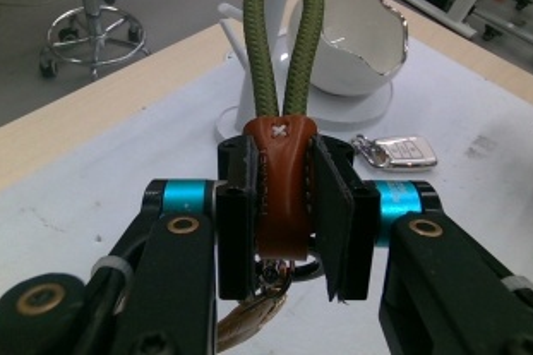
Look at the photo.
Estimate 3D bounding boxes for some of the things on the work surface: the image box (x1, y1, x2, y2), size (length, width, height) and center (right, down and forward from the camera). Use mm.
- silver car key: [351, 134, 437, 171]; [85, 37, 16]; [134, -24, 401] mm

